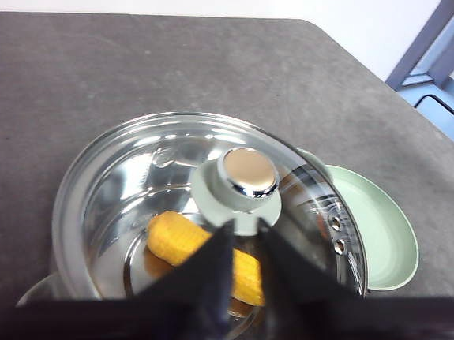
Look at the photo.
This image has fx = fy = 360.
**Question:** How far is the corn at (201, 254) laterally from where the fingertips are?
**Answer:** 1.2 cm left

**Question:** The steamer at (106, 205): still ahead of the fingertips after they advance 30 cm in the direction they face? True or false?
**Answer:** false

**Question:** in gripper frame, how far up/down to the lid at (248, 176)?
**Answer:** 2.7 cm down

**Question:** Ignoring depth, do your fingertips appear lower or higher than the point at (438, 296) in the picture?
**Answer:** higher

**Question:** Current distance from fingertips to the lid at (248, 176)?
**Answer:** 11.6 cm

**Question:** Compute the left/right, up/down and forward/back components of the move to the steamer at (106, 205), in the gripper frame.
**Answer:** 11.6 cm left, then 7.2 cm down, then 15.4 cm forward

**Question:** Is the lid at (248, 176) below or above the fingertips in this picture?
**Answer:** above

